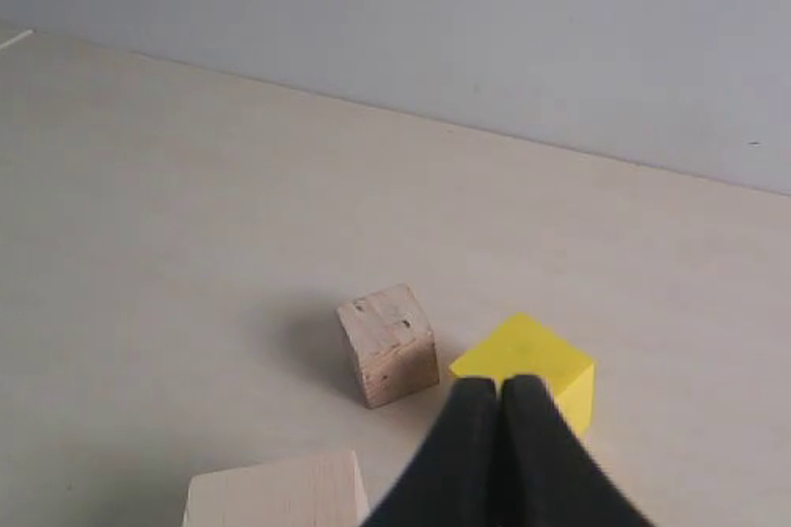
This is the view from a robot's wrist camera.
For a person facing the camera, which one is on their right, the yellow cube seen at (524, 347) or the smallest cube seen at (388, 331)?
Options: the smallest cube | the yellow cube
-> the smallest cube
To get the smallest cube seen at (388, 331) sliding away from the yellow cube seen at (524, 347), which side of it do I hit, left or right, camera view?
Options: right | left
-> right
